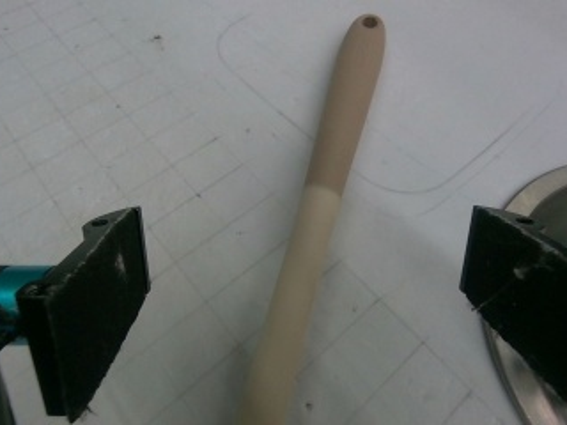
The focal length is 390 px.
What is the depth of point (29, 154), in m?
0.172
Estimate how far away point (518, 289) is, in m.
0.078
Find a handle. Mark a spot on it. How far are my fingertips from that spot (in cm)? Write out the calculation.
Where the fingertips would meet: at (294, 234), depth ~ 11.2 cm
Handle: at (323, 195), depth ~ 14.1 cm
Ahead = object depth - fingertip depth = 14.1 - 11.2 = 2.9 cm
Right of the fingertips ~ 1.3 cm
Down from the fingertips ~ -1.2 cm
Total distance = sqrt(ahead**2 + right**2 + down**2) = sqrt(2.9**2 + 1.3**2 + (-1.2)**2) = 3.4 cm
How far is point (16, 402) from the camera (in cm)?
11.8
